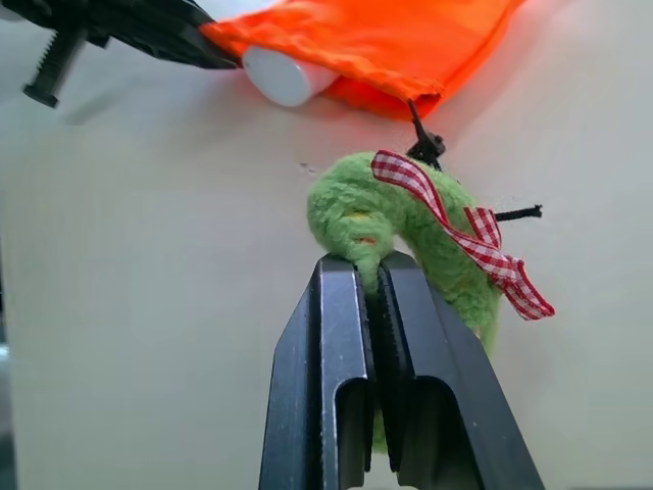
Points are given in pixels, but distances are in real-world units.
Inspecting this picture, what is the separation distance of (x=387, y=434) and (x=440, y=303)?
25 millimetres

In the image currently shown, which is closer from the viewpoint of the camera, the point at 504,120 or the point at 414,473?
the point at 414,473

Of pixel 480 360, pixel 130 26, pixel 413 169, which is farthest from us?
pixel 130 26

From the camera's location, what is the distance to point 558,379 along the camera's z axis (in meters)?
0.124

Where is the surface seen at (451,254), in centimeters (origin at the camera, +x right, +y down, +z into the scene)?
(3.1, 0.3, 9.7)

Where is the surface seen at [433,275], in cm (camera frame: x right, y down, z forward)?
(2.7, 0.8, 9.9)

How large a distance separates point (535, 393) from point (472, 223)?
0.205ft

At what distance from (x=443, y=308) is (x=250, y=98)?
0.188 metres

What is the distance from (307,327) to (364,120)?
0.535 feet

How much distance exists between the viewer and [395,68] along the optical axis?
19.8cm

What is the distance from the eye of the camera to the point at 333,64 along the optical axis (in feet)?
0.634

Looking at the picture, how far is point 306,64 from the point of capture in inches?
7.70

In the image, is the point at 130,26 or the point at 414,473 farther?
the point at 130,26

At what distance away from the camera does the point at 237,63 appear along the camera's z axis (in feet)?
0.718

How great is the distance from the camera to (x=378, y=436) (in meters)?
0.074

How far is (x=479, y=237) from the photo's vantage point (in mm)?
98

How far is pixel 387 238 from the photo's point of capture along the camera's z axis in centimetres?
9.0

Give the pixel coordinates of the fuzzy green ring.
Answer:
[408, 214]
